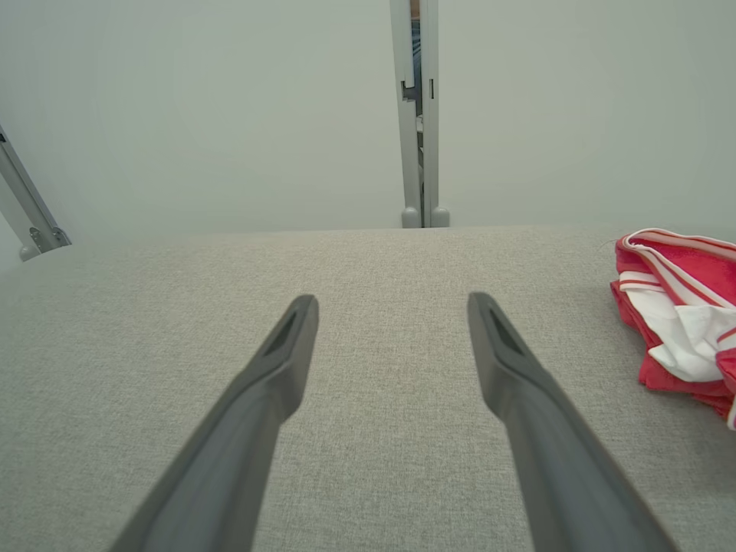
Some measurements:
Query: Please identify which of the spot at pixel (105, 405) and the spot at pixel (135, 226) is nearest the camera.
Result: spot at pixel (105, 405)
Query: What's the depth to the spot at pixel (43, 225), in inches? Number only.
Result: 40.6
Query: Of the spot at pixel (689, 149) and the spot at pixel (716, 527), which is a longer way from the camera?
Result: spot at pixel (689, 149)
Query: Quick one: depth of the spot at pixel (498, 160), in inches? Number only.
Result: 30.4
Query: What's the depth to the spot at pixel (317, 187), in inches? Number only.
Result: 34.4
